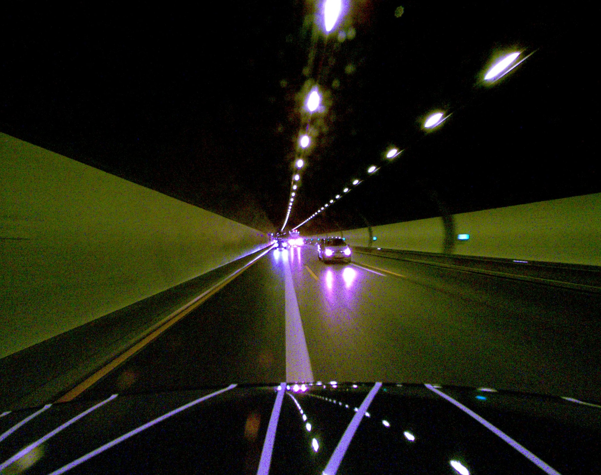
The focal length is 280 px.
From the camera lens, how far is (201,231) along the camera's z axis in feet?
42.8

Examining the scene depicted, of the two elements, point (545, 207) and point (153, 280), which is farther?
point (545, 207)

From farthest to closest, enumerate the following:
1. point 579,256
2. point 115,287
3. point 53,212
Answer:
point 579,256 → point 115,287 → point 53,212

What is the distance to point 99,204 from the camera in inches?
225

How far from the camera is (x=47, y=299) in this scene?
430cm

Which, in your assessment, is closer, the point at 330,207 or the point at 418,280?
the point at 418,280

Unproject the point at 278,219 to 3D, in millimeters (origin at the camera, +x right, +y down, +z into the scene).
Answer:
(-5560, -4275, 67213)

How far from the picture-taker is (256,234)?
38.3 m

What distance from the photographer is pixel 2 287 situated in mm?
3633

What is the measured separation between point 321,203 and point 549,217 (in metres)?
39.2

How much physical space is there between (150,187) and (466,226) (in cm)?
2055

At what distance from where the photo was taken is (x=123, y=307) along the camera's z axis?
6.13m

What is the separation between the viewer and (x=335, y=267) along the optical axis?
585 inches

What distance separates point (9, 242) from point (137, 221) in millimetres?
3586

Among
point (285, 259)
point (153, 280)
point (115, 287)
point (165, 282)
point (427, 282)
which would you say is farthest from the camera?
point (285, 259)

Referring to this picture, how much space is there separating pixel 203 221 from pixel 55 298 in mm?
8975

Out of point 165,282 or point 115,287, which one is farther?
point 165,282

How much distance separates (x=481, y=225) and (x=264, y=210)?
73.6 feet

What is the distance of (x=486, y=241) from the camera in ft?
61.3

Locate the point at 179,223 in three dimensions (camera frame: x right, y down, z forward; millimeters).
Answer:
(-4526, -523, 10270)

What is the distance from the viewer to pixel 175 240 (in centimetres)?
988

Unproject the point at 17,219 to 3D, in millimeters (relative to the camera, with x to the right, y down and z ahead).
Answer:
(-4210, -265, 3937)

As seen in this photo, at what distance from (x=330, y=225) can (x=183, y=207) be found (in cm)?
6354
